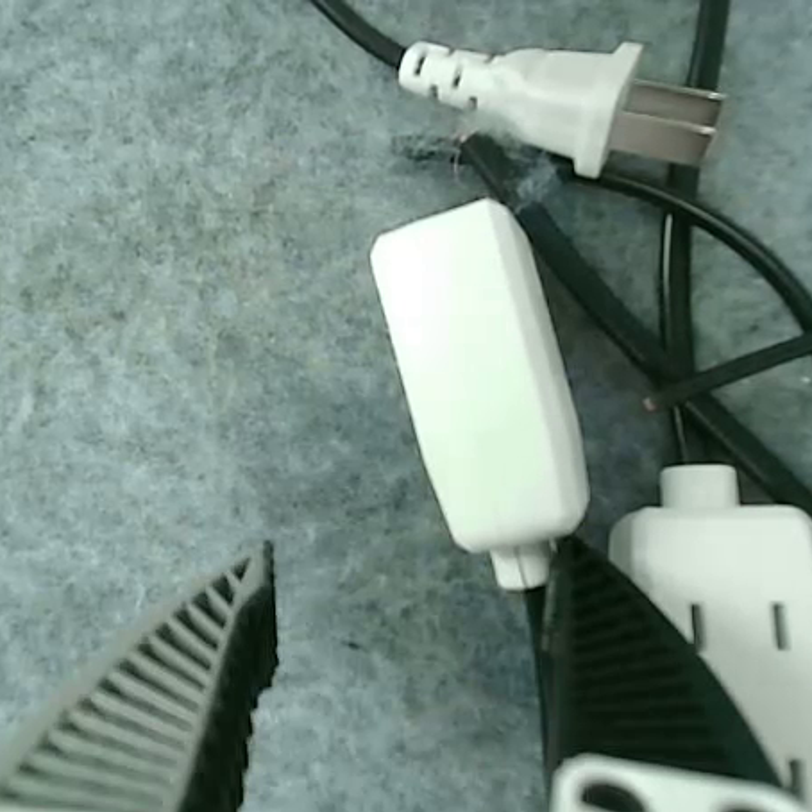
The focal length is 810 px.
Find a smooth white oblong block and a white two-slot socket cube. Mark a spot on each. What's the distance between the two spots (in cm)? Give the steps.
Smooth white oblong block: at (480, 376), depth: about 11.6 cm
White two-slot socket cube: at (739, 607), depth: about 12.1 cm
Difference across the image: about 5.2 cm
Depth difference = 12.1 - 11.6 = 0.5 cm
Straight-line distance = sqrt(difference across the image^2 + depth difference^2) = sqrt(5.2^2 + 0.5^2) = 5.2 cm
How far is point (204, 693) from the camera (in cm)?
9.3
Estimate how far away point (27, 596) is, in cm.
14.7
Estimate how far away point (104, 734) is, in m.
0.087
